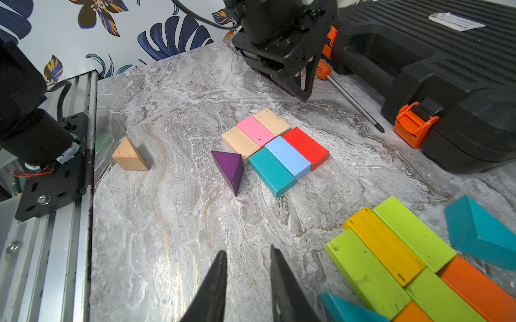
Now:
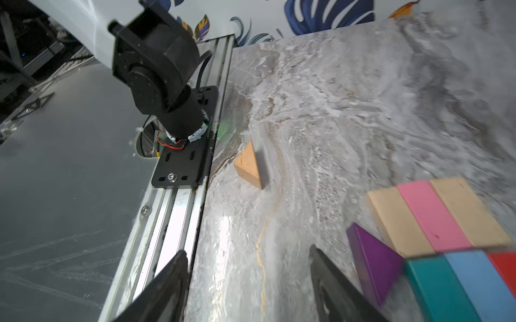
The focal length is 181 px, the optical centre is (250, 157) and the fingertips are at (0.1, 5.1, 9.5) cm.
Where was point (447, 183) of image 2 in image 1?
[260, 113]
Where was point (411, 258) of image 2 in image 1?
[249, 156]
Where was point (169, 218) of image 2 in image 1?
[50, 240]
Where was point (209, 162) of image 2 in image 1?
[90, 174]
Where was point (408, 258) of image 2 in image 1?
[248, 156]
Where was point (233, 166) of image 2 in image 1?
[117, 166]
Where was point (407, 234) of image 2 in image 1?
[245, 145]
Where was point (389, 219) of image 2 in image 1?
[235, 143]
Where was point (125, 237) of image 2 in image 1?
out of view
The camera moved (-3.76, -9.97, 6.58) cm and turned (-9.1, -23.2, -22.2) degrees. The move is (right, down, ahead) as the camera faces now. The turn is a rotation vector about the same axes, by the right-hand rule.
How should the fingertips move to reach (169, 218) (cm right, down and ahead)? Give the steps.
Match in image 1: (50, 240)
Lens distortion: small
With the camera's turn undone = (50, 240) rotated by (9.1, 23.2, 22.2) degrees = (162, 145)
Parallax in y = 145 − 218 = -73 px
Pixels from centre = 145 − 157 = -12 px
Depth = (focal length × move down − pixels from centre × move ahead) / parallax = (181 × (-9.97) − (-12) × 6.58) / (-73) = (-1804.57 − (-78.96)) / (-73) = -1725.61 / (-73) = 23.6 cm
Right of the camera ≈ -10.5 cm
Down from the camera ≈ 7.4 cm
Offset = (right, down, depth) − fingertips = (-10.5, 7.4, 23.6) − (0.1, 5.1, 9.5) = (-10.6, 2.3, 14.1) cm
If I closed now, would that point be between the fingertips? no
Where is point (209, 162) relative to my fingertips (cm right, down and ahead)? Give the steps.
Match in image 1: (90, 174)
Lens distortion: small
With the camera's turn undone = (90, 174) rotated by (9.1, 23.2, 22.2) degrees = (196, 108)
Parallax in y = 108 − 162 = -54 px
Pixels from centre = 108 − 157 = -49 px
Depth = (focal length × move down − pixels from centre × move ahead) / parallax = (181 × (-9.97) − (-49) × 6.58) / (-54) = (-1804.57 − (-322.42)) / (-54) = -1482.15 / (-54) = 27.4 cm
Right of the camera = (x − centre x) × depth / focal length = (209 − 250) × 27.4 / 181 = -6.2 cm
Down from the camera = (y − centre y) × depth / focal length = (162 − 157) × 27.4 / 181 = 0.8 cm
Offset = (right, down, depth) − fingertips = (-6.2, 0.8, 27.4) − (0.1, 5.1, 9.5) = (-6.3, -4.3, 17.9) cm
If I closed now, would that point be between the fingertips? no
